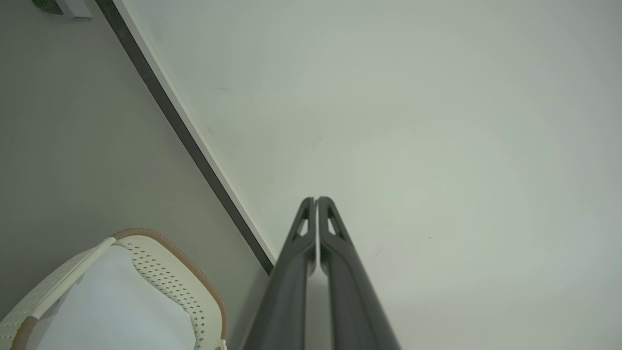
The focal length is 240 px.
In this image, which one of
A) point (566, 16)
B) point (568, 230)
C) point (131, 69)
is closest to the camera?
point (566, 16)

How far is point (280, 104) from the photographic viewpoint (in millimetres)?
588

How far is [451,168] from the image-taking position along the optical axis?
0.611 m

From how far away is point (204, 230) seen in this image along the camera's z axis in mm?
674

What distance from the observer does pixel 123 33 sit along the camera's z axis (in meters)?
0.541

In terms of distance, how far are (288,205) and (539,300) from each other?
94.2cm

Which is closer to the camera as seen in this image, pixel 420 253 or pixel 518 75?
pixel 518 75

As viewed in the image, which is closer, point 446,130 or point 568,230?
point 446,130

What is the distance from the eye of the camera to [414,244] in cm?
74.9

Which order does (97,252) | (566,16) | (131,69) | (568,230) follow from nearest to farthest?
(97,252)
(566,16)
(131,69)
(568,230)

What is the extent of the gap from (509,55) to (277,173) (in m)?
0.600

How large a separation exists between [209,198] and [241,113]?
0.282 meters

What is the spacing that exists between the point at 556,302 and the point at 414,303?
485 millimetres

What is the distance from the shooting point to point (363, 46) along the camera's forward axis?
0.503 m

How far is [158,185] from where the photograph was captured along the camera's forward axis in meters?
0.566

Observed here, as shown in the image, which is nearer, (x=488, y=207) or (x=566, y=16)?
(x=566, y=16)

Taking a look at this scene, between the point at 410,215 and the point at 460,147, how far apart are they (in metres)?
0.231

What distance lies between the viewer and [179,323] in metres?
0.462

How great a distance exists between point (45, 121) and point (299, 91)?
0.480m

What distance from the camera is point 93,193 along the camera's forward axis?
0.430m

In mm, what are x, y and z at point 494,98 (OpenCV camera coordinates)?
(411, -195, 515)

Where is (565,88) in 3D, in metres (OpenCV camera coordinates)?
(0.551, -0.210, 0.480)

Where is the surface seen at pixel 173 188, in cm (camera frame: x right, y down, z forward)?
(-35.5, 0.8, 60.6)
